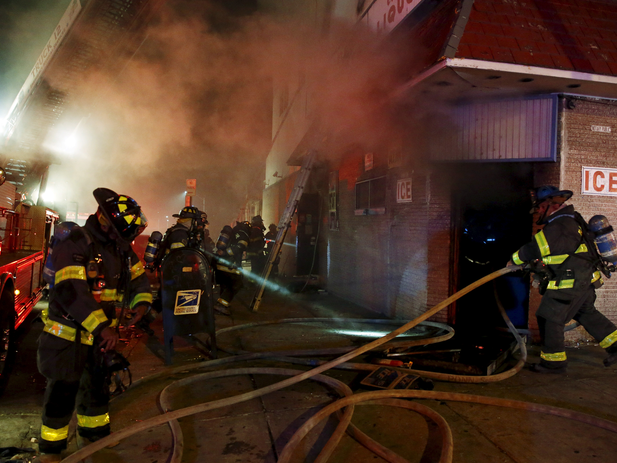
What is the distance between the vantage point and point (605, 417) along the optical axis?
326cm

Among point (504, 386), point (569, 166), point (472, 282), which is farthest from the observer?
point (472, 282)

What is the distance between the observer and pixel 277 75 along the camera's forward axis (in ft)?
37.2

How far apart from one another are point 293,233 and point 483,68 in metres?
8.64

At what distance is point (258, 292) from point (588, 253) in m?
5.01

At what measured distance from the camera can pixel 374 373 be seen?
3.86m

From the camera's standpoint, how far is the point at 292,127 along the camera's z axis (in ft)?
48.2

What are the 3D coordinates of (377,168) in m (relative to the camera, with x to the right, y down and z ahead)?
(1.26, -1.15, 7.39)

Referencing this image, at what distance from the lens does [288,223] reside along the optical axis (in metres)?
7.54

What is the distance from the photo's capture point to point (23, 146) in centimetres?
645

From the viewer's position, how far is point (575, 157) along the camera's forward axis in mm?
5290

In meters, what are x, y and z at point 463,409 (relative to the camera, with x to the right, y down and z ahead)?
(1.26, 1.45, 3.35)

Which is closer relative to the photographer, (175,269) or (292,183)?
(175,269)

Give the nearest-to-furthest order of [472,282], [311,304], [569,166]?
1. [569,166]
2. [472,282]
3. [311,304]

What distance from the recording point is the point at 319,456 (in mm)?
2481

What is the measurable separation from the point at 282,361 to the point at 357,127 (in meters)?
4.66

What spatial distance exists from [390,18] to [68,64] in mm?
5240

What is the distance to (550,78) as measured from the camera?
478cm

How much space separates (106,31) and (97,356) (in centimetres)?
447

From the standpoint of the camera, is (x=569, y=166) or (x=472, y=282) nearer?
(x=569, y=166)

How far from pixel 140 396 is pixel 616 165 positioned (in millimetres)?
6343

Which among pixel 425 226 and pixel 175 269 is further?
pixel 425 226

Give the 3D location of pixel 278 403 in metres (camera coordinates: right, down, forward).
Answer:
(-0.26, 1.48, 3.50)
